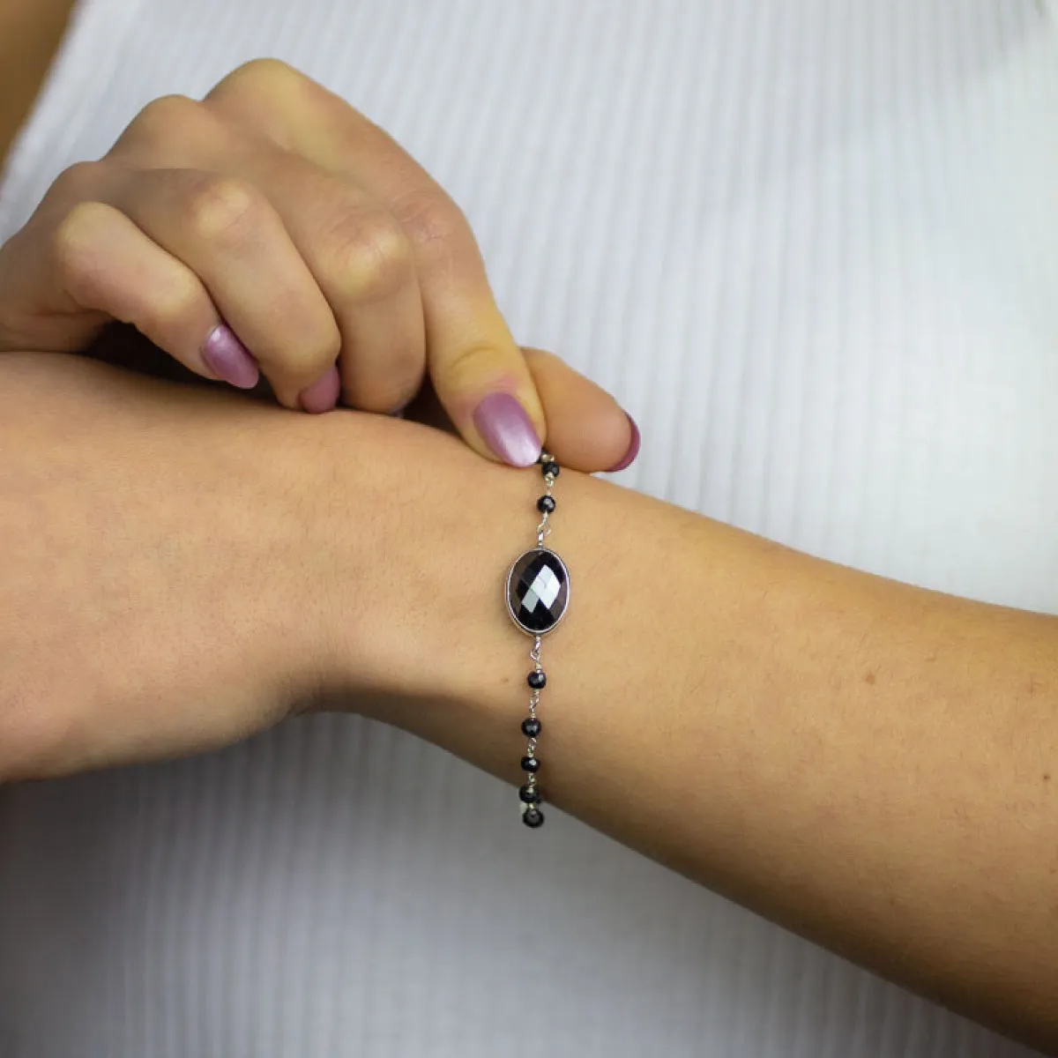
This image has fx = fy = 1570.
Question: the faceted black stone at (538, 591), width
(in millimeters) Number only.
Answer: 10

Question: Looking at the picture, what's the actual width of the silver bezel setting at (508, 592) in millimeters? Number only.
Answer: 11

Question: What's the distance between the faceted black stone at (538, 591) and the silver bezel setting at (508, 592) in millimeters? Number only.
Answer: 5

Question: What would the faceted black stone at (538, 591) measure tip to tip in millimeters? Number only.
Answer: 14

